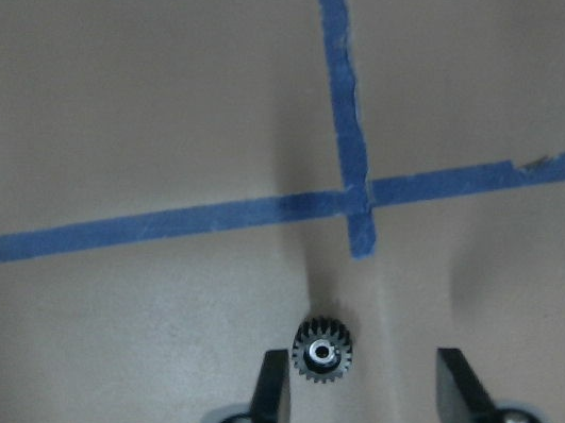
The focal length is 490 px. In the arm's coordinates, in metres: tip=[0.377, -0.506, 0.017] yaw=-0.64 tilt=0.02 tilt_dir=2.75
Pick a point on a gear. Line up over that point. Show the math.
Gear: pixel (321, 344)
Where the gripper would land: (358, 343)
Offset right in the picture ≈ -0.014 m
Offset up in the picture ≈ 0.002 m
Picture right, in the arm's axes = (cos(yaw), sin(yaw)) = (cos(-0.64), sin(-0.64)) = (0.802, -0.597)
Picture up, in the arm's axes = (-sin(yaw), cos(yaw)) = (0.597, 0.802)
Move = offset right × picture right + offset up × picture up = -0.014 × (0.802, -0.597) + 0.002 × (0.597, 0.802) = (-0.010, 0.010) m
Target = tip + move = (0.377, -0.506) + (-0.010, 0.010) = (0.367, -0.496) m
Length of the move = √((-0.010)² + 0.010²) = 0.014 m
Lined up to begin with (within 0.02 m)? 0.014 < 0.02, so yes
